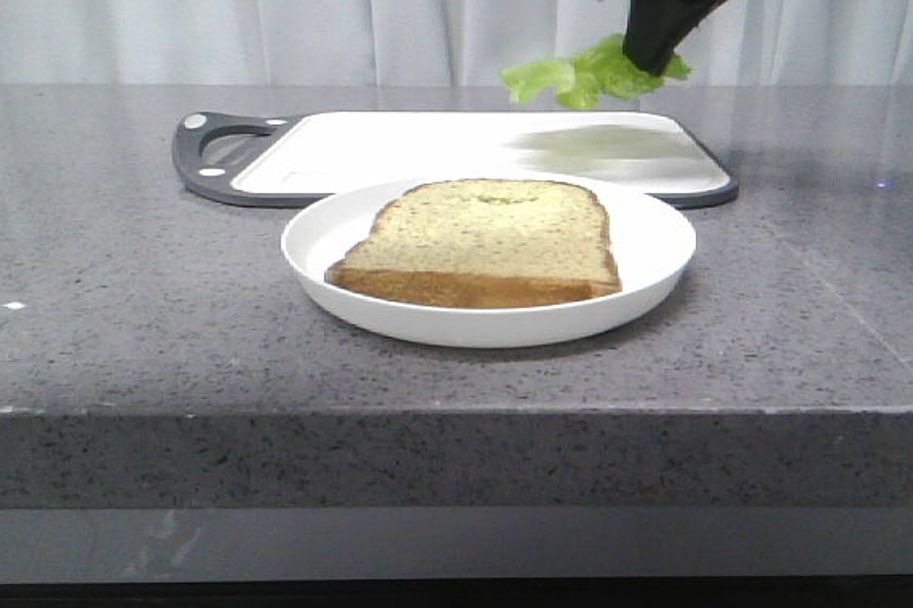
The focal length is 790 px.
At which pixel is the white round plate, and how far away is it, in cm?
(653, 248), 37.7 cm
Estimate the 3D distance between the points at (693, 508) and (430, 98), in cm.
64.1
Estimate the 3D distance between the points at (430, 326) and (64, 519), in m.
0.158
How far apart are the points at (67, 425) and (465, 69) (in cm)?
66.8
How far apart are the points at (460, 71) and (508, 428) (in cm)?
66.3
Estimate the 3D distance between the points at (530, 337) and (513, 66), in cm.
62.5
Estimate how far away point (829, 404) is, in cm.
26.0
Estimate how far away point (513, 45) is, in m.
0.838
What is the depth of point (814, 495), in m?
0.271
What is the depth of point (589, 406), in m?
0.260
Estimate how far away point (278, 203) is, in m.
0.448
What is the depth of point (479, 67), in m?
0.836
